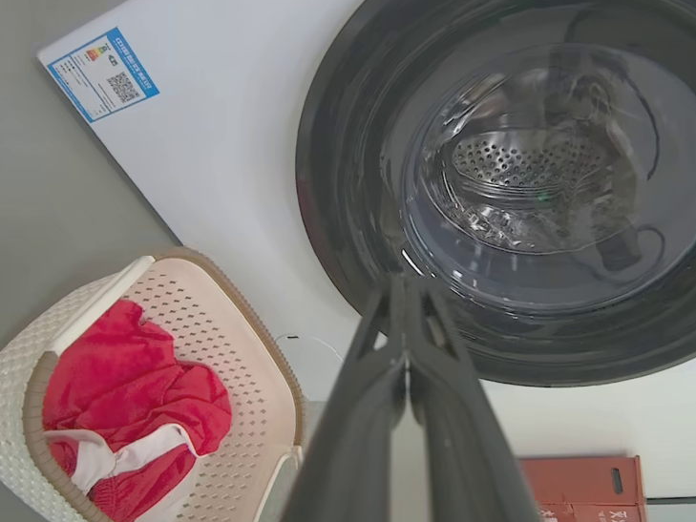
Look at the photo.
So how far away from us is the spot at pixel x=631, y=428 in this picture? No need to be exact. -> I'd estimate 1.31 m.
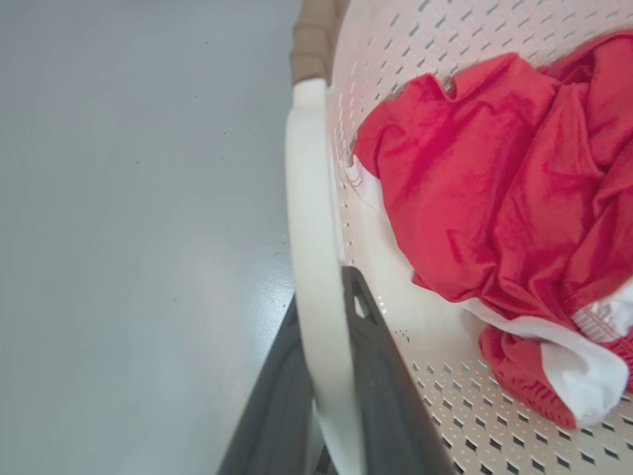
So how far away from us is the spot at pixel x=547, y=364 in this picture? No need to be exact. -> I'd estimate 0.16 m.
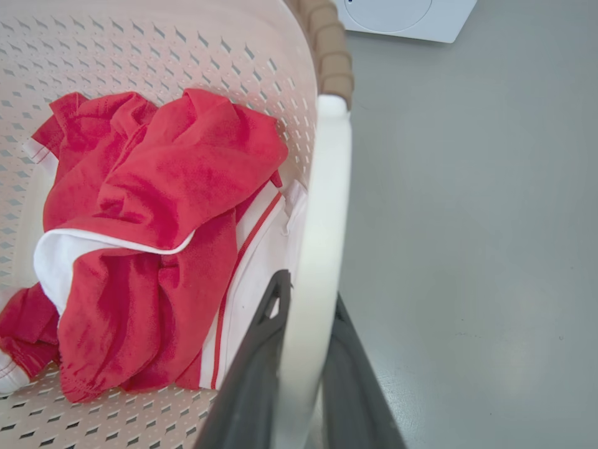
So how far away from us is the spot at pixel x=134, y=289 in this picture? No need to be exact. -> I'd estimate 0.15 m.
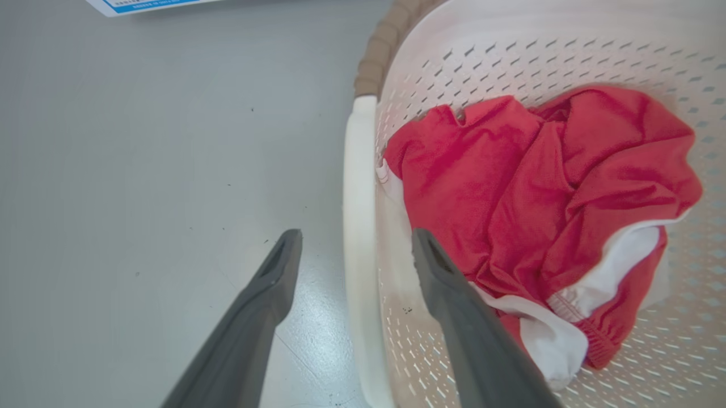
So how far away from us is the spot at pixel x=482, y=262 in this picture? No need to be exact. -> I'd estimate 0.21 m.
